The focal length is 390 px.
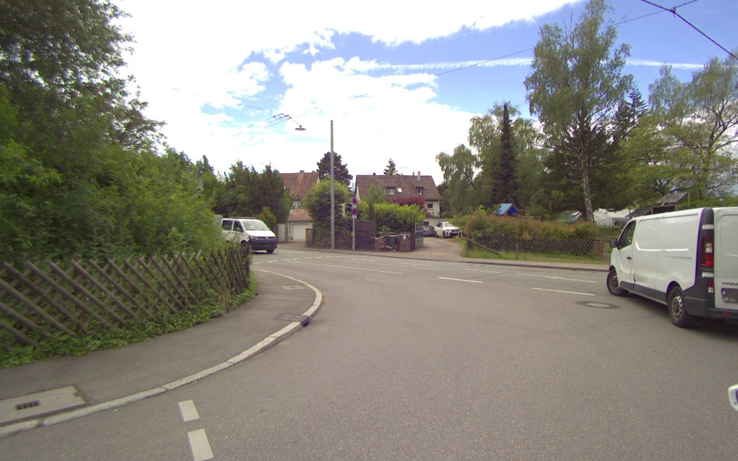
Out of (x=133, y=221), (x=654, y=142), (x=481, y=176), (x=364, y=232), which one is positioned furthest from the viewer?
(x=481, y=176)

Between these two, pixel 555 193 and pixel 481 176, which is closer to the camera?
pixel 555 193

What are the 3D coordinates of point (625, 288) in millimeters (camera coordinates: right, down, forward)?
(6204, 1349, 9510)

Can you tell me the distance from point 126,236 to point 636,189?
39.3m

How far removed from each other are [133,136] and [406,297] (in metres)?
12.7

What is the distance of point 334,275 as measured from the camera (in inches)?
498

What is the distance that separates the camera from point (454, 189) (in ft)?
174

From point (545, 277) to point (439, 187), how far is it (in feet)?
210

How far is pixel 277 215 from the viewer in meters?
38.5

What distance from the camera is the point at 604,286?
1102cm

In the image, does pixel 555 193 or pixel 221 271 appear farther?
pixel 555 193

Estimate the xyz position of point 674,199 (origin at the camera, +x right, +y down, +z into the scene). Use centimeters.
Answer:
(2512, -244, 3239)

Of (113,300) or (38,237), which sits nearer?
(113,300)

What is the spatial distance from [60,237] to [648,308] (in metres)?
10.7

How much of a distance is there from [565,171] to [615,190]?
4065mm

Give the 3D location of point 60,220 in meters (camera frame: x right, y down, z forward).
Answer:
(-4.81, -0.15, 6.10)

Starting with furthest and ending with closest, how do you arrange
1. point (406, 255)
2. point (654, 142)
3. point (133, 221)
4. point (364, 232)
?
point (654, 142) → point (364, 232) → point (406, 255) → point (133, 221)

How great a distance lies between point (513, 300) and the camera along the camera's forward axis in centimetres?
857

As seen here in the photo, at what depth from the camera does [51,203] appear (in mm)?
5460

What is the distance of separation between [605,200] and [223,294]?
31.4 meters

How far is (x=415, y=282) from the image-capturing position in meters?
11.1

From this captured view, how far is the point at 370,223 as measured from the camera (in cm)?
2548

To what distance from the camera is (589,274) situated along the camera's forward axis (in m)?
14.3
